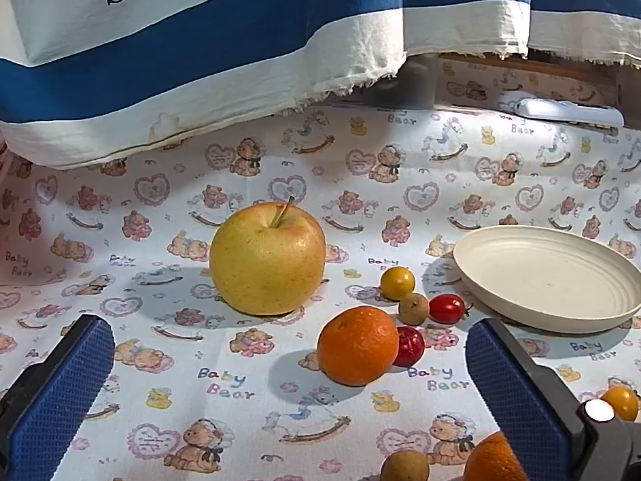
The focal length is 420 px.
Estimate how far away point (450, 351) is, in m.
0.26
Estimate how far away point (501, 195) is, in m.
0.40
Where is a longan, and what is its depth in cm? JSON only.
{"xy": [403, 473], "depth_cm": 14.5}
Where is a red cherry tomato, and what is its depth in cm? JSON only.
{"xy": [410, 346], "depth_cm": 24.4}
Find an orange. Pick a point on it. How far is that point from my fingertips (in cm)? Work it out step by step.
Where the fingertips would meet: pixel (285, 306), depth ≈ 13.1 cm
Orange: pixel (357, 344), depth ≈ 22.0 cm
Ahead = object depth - fingertip depth = 22.0 - 13.1 = 8.9 cm
Right of the fingertips ≈ 4.0 cm
Down from the fingertips ≈ 4.7 cm
Straight-line distance = sqrt(ahead^2 + right^2 + down^2) = sqrt(8.9^2 + 4.0^2 + 4.7^2) = 10.8 cm
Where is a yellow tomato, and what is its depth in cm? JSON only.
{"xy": [398, 283], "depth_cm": 31.9}
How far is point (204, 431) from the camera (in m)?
0.19
